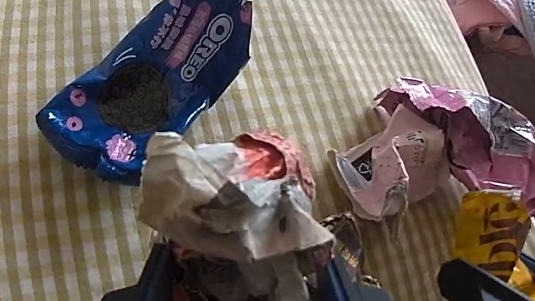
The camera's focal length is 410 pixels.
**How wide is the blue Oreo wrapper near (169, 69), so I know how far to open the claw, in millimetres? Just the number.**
51

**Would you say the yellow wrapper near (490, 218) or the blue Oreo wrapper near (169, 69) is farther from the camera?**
blue Oreo wrapper

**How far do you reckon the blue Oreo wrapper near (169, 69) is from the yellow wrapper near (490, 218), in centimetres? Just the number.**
16.2

